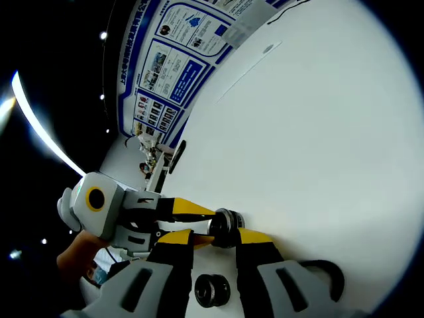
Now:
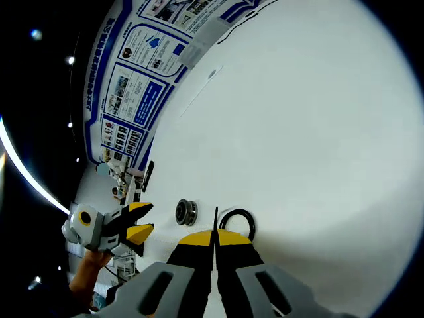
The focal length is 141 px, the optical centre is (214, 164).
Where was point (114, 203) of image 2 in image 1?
[140, 176]
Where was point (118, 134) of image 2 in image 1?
[153, 110]
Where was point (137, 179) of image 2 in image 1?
[166, 155]
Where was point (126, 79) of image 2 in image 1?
[164, 56]
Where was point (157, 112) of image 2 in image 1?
[195, 92]
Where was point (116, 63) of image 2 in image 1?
[153, 40]
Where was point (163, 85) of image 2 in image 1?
[204, 65]
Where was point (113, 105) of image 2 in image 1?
[149, 80]
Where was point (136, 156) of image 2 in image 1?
[168, 132]
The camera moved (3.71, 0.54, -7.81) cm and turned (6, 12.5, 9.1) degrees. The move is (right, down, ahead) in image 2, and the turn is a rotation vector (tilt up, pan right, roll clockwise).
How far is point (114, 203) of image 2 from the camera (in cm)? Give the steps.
Match in image 1: (140, 176)
Lens distortion: too large to triangulate
Estimated depth ≈ 322.1 cm
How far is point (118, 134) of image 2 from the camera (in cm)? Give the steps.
Match in image 1: (153, 110)
Lens distortion: too large to triangulate
Estimated depth ≈ 249.0 cm
